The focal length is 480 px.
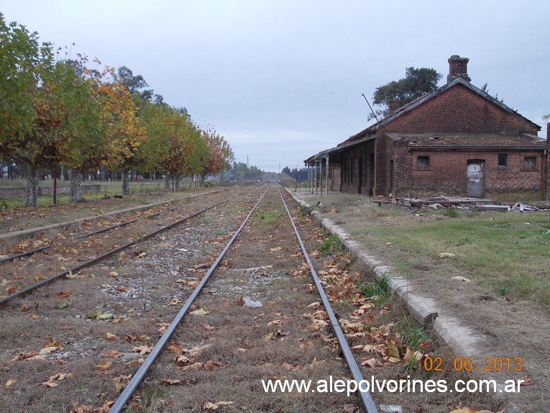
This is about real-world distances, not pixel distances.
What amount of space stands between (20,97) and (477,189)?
21.1 metres

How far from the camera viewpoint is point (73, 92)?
20.3 meters

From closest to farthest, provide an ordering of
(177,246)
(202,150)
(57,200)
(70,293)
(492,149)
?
(70,293), (177,246), (492,149), (57,200), (202,150)

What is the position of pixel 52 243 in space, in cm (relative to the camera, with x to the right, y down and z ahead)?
(-539, 90, 1154)

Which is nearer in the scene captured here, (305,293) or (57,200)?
(305,293)

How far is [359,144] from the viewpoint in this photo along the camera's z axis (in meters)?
31.2

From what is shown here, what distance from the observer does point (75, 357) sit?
458 centimetres

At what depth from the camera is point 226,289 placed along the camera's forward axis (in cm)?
745

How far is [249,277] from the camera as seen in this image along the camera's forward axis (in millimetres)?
8399

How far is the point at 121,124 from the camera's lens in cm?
2612

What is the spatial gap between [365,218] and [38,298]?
37.9 feet

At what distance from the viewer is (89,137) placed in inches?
829

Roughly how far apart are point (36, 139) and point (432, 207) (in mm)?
16037

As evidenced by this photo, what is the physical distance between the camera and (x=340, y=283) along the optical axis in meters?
7.61

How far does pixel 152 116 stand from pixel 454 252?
35.3 metres

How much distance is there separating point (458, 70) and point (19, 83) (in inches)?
927

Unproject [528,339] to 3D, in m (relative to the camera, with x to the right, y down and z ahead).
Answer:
(2.22, 1.16, 4.17)

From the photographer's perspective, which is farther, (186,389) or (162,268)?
(162,268)

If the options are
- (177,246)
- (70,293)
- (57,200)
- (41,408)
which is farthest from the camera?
(57,200)

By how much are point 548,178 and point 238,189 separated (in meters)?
43.8

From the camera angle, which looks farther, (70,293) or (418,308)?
(70,293)

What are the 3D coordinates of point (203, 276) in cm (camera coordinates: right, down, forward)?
(-123, 120, 815)

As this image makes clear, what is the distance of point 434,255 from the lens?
821 centimetres
